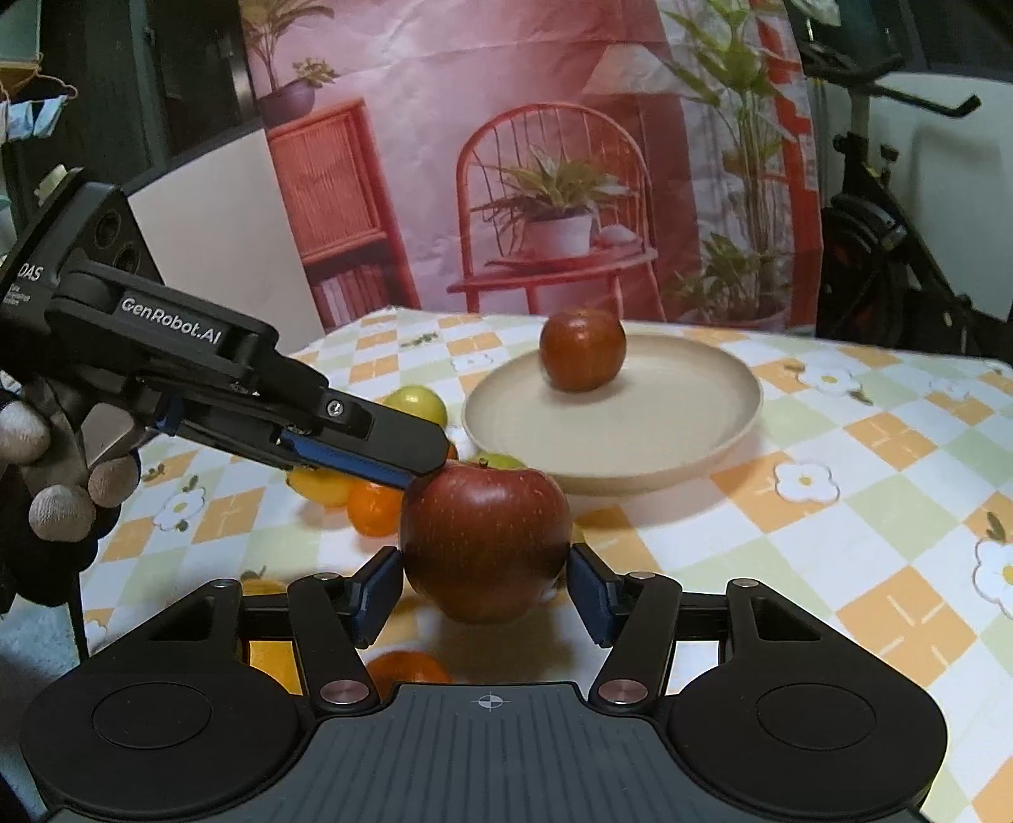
In the real world, how wide is the dark red apple at (x=483, y=532) in cm? Tell me briefly.
Answer: The dark red apple at (x=483, y=532): about 4.8 centimetres.
Which would the camera see as farther away: the plate at (x=680, y=401) or the dark red apple at (x=483, y=532)? Answer in a sentence.
Answer: That would be the plate.
the depth at the yellow-green fruit at (x=325, y=487) in cm? Tell me briefly.
Answer: Estimated at 26.8 centimetres.
